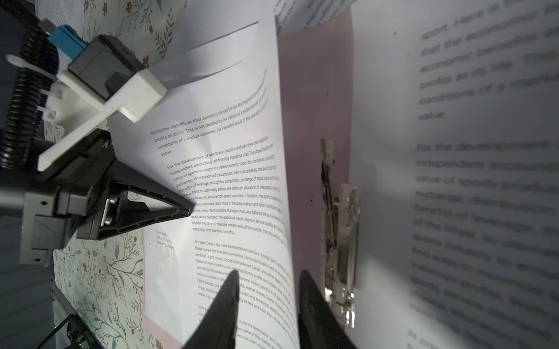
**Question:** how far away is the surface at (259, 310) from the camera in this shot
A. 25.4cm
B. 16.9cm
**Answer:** B

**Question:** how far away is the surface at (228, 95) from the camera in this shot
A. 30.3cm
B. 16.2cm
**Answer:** B

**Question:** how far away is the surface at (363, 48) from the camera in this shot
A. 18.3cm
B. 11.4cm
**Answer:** B

